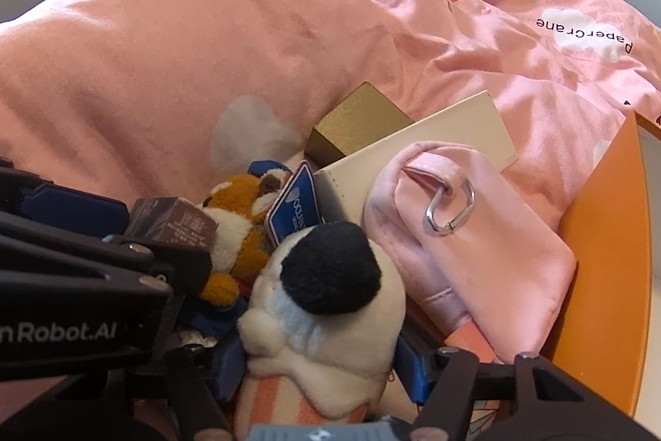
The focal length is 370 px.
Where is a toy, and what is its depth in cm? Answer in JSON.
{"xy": [321, 324], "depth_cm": 11.6}
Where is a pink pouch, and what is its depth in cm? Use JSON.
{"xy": [496, 266], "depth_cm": 16.4}
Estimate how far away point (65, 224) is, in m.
0.125
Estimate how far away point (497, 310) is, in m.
0.154
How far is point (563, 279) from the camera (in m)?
0.168
